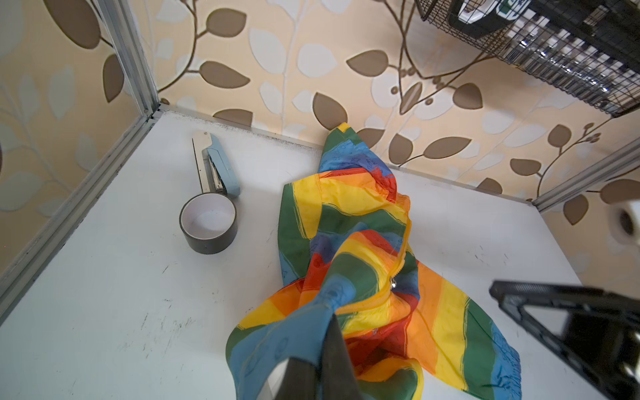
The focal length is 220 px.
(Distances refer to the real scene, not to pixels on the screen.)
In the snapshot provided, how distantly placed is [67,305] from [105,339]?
7.1 centimetres

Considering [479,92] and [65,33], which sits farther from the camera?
[479,92]

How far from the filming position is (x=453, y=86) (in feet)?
1.602

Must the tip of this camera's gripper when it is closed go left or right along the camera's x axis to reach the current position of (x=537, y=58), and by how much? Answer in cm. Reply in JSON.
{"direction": "right", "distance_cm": 29.0}

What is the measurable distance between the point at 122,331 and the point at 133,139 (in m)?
0.360

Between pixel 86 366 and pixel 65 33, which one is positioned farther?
pixel 65 33

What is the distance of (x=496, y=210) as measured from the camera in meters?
0.656

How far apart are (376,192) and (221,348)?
0.374 metres

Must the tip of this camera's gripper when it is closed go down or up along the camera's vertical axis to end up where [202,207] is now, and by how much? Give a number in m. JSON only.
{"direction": "up", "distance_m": 0.039}

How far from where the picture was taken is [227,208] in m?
0.410

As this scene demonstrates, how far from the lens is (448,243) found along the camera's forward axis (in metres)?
0.534

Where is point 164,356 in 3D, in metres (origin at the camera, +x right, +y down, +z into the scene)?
(-0.206, 0.193, 0.294)

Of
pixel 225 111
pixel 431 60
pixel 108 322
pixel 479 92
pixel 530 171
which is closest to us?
pixel 108 322

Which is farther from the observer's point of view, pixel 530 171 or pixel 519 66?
pixel 530 171

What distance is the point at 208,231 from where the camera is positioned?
0.397m

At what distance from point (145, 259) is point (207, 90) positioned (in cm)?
38.1

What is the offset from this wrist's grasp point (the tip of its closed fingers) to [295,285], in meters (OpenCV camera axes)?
(-0.038, 0.074, 0.257)

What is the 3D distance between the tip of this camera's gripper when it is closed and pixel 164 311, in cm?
33.3

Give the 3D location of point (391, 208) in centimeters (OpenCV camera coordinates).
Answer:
(15.2, 1.5, 47.2)

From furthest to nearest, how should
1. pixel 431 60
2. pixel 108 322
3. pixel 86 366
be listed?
pixel 431 60
pixel 108 322
pixel 86 366

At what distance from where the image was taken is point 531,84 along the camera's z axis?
1.563 feet

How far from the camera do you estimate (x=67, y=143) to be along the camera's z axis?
348mm

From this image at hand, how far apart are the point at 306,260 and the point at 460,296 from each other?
1.070 ft

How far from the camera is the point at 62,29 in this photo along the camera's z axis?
0.311 meters

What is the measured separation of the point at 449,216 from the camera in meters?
0.589

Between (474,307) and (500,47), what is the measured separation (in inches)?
16.82

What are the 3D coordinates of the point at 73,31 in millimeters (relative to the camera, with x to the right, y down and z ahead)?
(-360, -232, 326)
